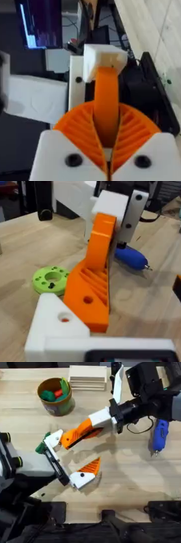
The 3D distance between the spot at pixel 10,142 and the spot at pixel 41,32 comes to 5 feet.
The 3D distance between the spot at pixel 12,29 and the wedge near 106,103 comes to 12 feet.
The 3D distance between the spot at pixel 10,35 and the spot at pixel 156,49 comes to 11 feet.
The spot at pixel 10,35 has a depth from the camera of 12 feet.
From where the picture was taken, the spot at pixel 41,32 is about 9 feet away.
